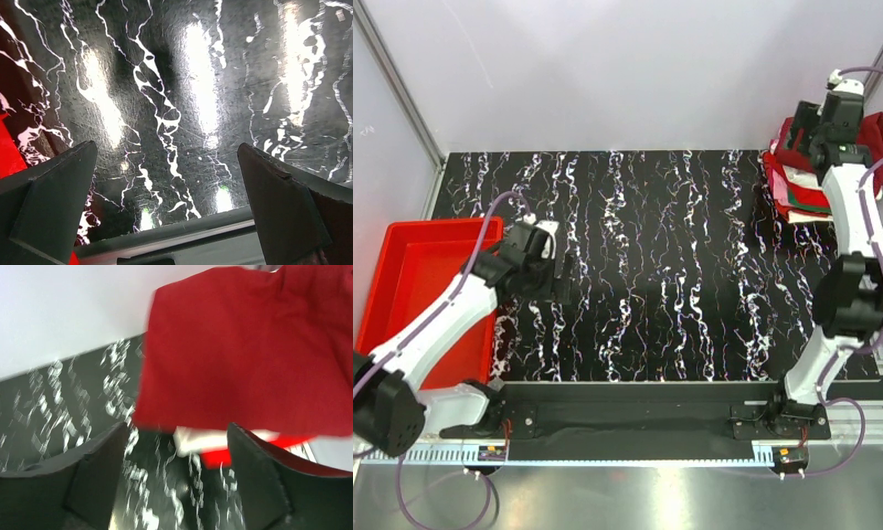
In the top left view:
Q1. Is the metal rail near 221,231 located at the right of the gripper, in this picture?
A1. Yes

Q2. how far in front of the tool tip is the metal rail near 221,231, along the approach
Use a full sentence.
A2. The remaining forward travel before the fingers are even with the metal rail near 221,231 is 1.5 cm.

